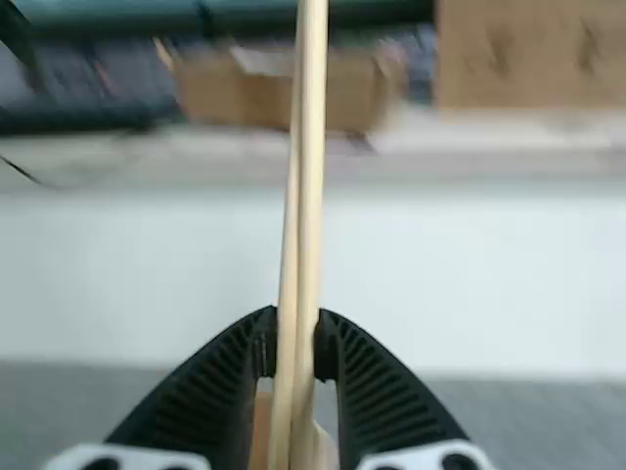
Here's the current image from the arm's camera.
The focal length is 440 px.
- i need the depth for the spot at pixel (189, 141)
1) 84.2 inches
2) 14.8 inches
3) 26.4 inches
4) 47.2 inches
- 2
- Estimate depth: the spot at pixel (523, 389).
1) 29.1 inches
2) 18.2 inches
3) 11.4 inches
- 2
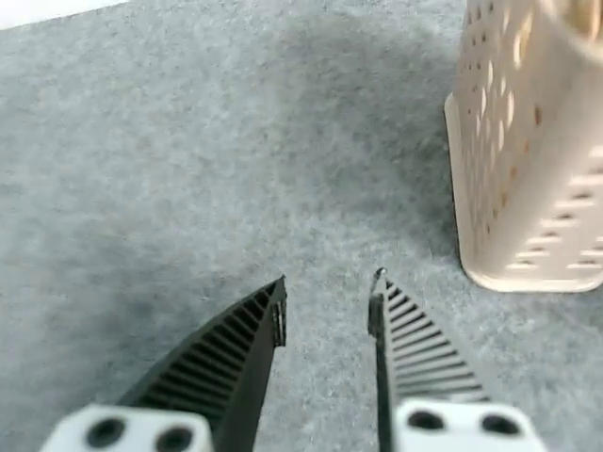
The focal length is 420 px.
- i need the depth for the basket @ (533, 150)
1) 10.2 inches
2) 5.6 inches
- 2
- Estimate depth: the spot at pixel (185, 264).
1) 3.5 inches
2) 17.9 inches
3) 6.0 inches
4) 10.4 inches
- 4
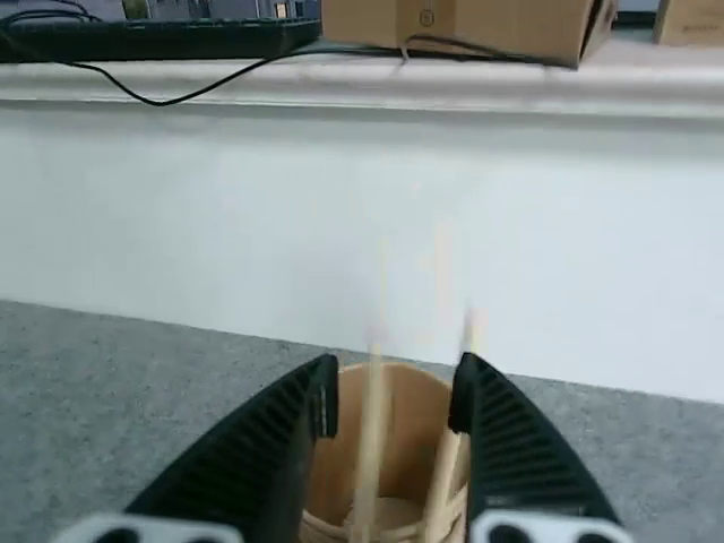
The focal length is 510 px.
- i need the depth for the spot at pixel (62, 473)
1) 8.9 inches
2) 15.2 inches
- 2
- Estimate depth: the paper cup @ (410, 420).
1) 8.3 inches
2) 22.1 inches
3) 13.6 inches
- 1
